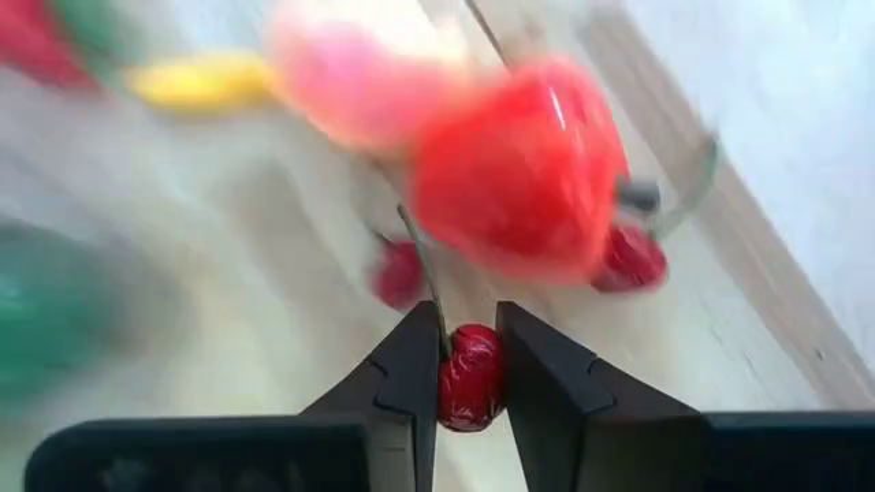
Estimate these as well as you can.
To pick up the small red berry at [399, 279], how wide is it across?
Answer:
About 16mm.
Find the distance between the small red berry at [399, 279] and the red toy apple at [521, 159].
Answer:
About 59mm.
